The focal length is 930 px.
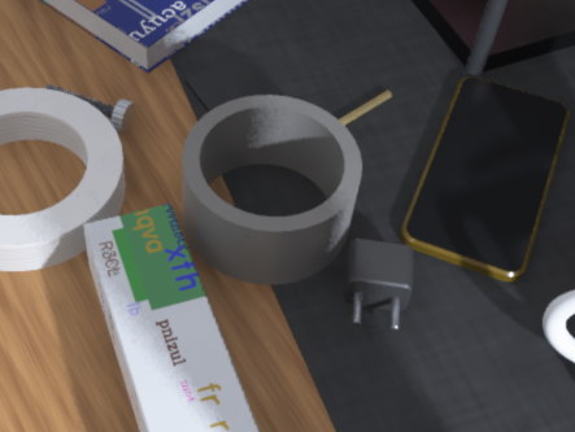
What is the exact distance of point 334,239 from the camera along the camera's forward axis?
491 millimetres

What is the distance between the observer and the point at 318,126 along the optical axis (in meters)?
0.509

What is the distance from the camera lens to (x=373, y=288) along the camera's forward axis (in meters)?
0.479

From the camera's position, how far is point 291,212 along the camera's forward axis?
52.9 centimetres

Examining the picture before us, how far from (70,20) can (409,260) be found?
0.285m

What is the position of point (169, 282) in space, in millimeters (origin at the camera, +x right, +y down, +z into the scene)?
(-57, 32, 448)

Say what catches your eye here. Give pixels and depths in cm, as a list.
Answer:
- bolt [116,113]: 54.2 cm

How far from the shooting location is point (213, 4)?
607 millimetres

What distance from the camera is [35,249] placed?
47.7 centimetres

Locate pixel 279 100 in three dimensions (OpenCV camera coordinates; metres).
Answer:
(-0.004, -0.064, 0.514)

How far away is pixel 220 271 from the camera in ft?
1.638

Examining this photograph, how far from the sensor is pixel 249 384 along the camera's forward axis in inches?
18.17
